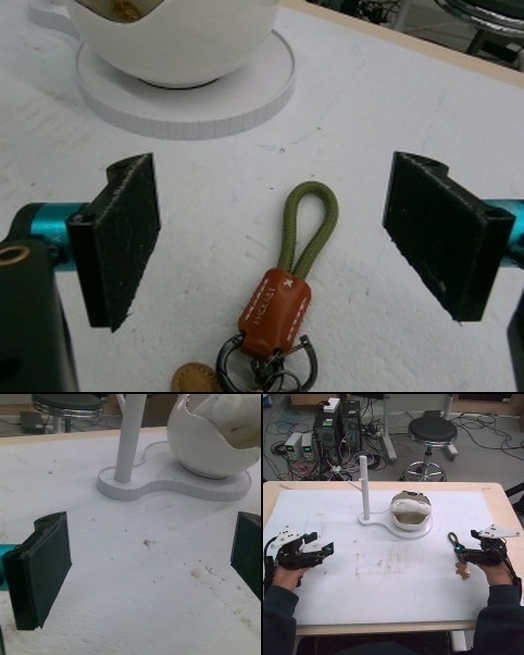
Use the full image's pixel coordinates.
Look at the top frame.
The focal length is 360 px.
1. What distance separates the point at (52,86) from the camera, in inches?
about 9.9 in
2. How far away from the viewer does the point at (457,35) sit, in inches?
about 71.7 in
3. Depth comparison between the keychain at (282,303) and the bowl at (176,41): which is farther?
the bowl
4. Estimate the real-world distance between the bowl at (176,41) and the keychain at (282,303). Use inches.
about 5.7 in
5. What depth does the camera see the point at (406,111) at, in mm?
about 275 mm
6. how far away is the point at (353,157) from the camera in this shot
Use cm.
about 23.6 cm
